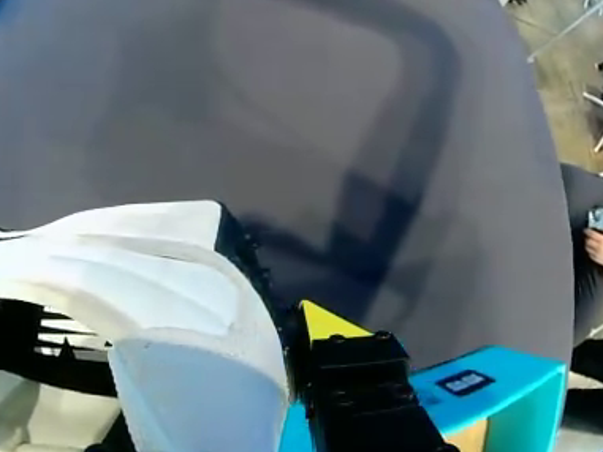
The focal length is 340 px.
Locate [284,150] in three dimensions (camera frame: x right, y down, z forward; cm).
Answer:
(-2.0, -8.6, 37.9)

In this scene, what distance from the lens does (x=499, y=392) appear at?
0.903 ft

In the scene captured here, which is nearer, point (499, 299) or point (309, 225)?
point (309, 225)

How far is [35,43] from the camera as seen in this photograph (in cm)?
32.0

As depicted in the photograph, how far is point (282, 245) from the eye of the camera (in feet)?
1.21

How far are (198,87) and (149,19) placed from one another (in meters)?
0.14

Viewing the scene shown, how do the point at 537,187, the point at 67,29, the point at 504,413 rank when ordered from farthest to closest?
the point at 537,187 → the point at 504,413 → the point at 67,29

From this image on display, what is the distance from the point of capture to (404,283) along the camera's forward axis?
15.52 inches

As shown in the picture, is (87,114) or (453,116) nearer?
(87,114)

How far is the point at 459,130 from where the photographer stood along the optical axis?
0.43m

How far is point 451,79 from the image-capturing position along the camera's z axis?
44.0 centimetres

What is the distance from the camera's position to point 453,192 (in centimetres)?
42.0

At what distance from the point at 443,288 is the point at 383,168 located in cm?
17.5

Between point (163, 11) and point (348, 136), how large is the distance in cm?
31.0

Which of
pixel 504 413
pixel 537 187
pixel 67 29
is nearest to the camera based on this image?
pixel 67 29

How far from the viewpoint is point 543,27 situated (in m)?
1.64

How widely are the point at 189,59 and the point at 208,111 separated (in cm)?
8.0

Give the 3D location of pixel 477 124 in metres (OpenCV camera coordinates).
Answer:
(0.270, -0.143, 0.441)

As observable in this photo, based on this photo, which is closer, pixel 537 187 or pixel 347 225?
pixel 347 225

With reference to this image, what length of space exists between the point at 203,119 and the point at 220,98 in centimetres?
3.4

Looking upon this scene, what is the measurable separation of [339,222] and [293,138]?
0.11 meters

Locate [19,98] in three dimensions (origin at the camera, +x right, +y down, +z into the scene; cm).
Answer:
(-38.7, -16.0, 31.3)

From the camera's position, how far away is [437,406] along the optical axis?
11.33 inches
